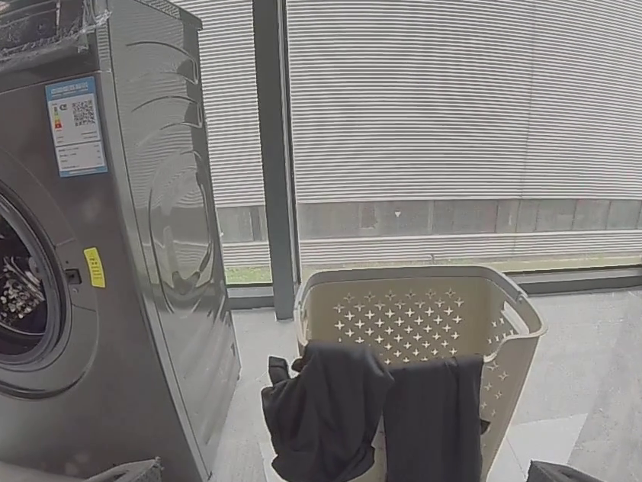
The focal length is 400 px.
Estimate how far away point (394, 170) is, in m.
1.21
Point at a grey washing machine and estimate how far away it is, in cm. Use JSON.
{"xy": [26, 146], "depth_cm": 39.2}
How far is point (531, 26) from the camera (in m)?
1.04
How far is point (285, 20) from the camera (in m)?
0.99
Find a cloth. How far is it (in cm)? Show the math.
Pixel: (321, 415)
Opposite edges: (262, 399), (377, 426)
Size in pixels = √((377 − 262)² + (426 − 399)²) = 118 px
Actual size ≈ 16.3 cm
Distance from the camera = focal length × actual size / size in pixels = 400 × 16.3 / 118 = 55.3 cm
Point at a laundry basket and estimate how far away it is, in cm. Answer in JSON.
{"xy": [412, 313], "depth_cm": 77.5}
